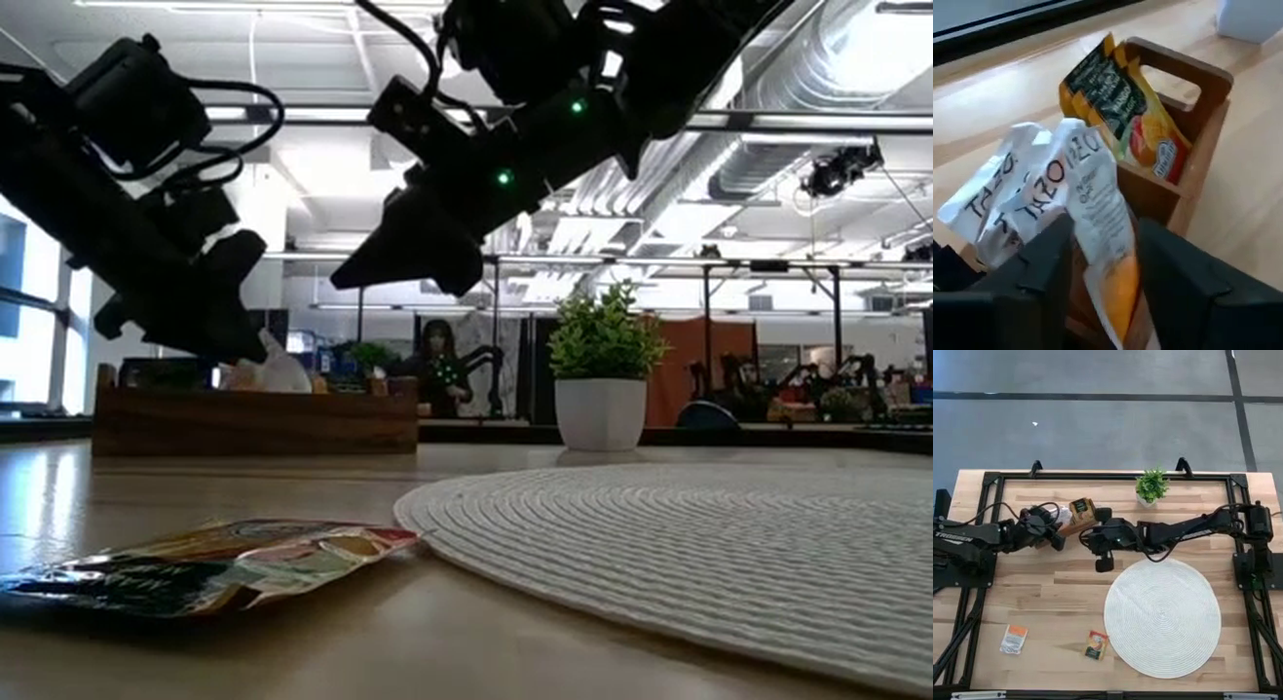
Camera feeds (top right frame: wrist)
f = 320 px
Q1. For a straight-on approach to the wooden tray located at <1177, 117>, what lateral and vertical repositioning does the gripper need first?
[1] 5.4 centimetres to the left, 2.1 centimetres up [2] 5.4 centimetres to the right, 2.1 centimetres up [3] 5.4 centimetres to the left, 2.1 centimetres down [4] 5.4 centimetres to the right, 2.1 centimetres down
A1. 2

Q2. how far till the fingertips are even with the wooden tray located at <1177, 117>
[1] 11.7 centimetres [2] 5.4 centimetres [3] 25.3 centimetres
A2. 1

